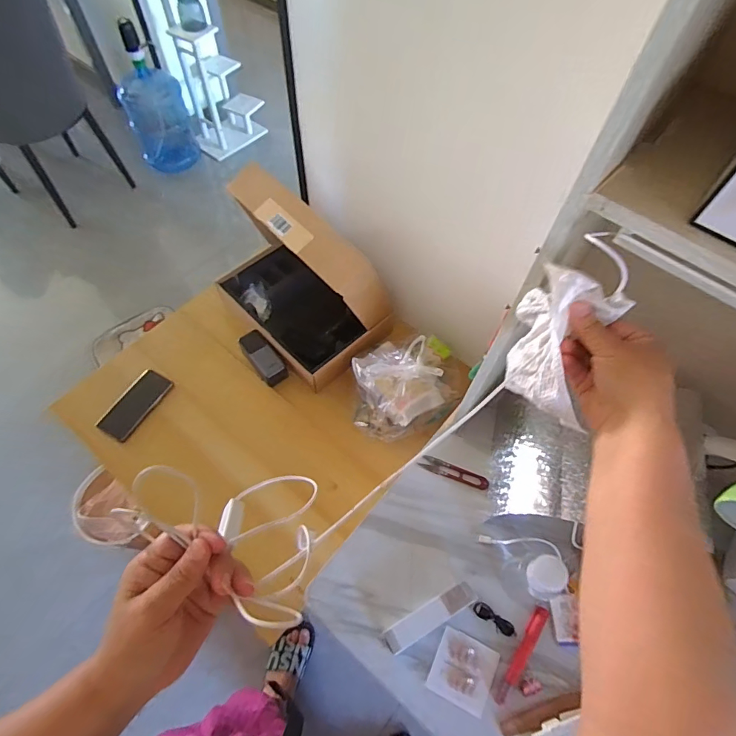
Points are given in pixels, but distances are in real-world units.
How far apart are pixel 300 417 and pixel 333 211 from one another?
452 mm

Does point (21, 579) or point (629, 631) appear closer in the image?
point (629, 631)

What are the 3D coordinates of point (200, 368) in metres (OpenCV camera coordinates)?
(-0.375, 0.001, 0.991)

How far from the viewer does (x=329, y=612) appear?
0.63 m

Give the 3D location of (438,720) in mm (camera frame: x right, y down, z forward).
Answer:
(90, 453, 568)

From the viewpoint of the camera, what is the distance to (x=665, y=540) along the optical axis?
0.29m

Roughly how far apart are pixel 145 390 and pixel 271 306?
333 mm

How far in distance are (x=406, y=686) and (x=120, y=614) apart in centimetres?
43.4

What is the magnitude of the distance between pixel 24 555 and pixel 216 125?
1.99 metres

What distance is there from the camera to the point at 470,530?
2.255ft

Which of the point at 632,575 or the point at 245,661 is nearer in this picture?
the point at 632,575

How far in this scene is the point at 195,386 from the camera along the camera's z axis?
3.211 feet

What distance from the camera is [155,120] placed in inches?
79.91

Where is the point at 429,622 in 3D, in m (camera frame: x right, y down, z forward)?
(0.083, 0.342, 0.594)

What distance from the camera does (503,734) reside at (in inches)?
21.83

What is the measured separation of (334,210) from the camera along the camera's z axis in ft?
3.14

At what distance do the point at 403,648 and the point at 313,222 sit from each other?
2.286ft

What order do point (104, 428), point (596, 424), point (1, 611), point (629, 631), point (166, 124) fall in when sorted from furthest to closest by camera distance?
point (166, 124), point (1, 611), point (104, 428), point (596, 424), point (629, 631)

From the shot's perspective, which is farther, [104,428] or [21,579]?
[21,579]

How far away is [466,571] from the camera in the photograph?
2.142 ft

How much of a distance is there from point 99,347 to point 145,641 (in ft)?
4.21

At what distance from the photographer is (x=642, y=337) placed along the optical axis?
367mm

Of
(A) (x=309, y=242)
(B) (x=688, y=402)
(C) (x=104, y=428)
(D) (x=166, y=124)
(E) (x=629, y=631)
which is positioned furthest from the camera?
(D) (x=166, y=124)
